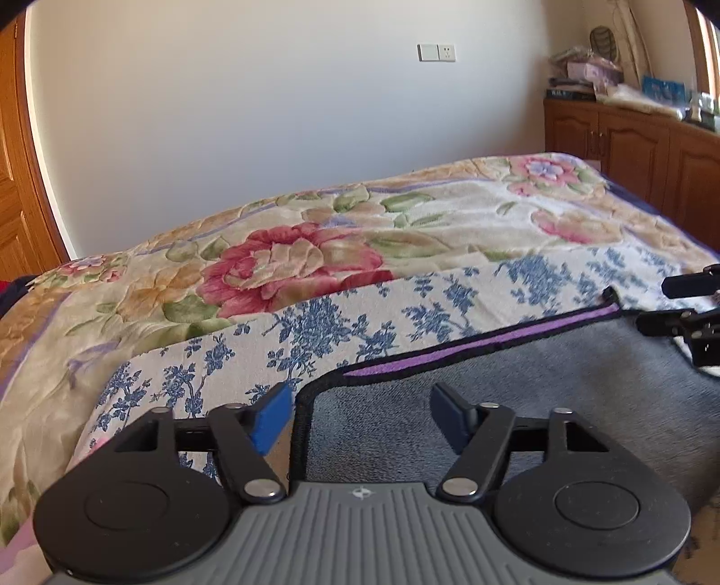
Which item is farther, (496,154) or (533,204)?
(496,154)

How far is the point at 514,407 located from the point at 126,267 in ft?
2.210

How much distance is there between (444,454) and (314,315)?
7.15 inches

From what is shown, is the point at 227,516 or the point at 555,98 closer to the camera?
the point at 227,516

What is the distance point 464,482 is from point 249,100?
1.451 m

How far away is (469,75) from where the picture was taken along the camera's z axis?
1182mm

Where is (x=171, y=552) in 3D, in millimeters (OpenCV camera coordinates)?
(-31, 39, 37)

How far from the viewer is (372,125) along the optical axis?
1.264m

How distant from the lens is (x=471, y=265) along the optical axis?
34.9 cm

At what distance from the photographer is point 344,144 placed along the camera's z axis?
4.222ft

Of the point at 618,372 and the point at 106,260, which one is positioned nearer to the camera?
the point at 618,372

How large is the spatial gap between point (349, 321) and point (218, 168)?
1271 mm

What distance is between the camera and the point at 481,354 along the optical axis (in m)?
0.220

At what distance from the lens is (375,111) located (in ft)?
4.037

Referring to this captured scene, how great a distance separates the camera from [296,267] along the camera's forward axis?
1.447 feet

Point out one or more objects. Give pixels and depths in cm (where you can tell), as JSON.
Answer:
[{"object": "wooden cabinet", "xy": [630, 149], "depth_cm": 88.2}, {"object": "blue-flowered white cloth", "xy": [360, 315], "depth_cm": 29.5}, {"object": "towel", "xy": [517, 404]}]

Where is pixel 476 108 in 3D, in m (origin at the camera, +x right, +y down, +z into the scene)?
(0.522, -0.935, 1.274)

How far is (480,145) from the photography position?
1.376 metres
